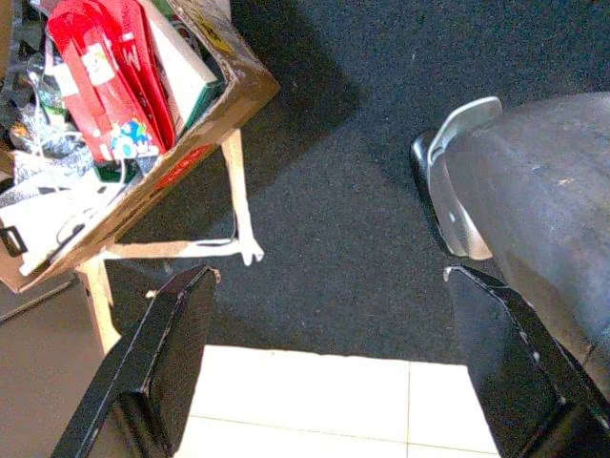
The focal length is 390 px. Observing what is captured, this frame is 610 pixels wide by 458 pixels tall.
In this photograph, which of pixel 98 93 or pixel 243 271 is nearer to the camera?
pixel 98 93

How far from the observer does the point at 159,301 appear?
0.272 ft

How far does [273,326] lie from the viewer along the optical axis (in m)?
0.693

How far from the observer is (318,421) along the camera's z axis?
734mm

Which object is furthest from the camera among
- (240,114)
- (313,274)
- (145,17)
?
(313,274)

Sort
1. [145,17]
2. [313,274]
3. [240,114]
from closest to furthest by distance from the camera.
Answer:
[145,17]
[240,114]
[313,274]

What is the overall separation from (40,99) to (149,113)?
20.9cm

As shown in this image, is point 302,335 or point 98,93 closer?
point 98,93

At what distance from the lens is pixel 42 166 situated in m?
0.574

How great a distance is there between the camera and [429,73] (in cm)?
52.7

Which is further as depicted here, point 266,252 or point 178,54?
point 266,252

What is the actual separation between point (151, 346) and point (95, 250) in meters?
0.684

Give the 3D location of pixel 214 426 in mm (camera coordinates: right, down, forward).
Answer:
(-189, 407, 804)

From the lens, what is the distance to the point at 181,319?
0.080 meters

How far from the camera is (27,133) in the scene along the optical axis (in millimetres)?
588

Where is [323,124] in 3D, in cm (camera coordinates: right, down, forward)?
(2.6, -15.7, 57.4)

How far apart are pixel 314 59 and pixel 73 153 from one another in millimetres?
369

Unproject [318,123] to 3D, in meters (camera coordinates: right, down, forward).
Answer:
(0.019, -0.159, 0.575)

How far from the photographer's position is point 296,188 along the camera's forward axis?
609mm

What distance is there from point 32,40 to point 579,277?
0.645m

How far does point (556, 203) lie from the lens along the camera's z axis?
11.1cm

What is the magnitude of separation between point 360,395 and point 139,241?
0.490m

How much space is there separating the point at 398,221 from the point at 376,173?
3.22 inches
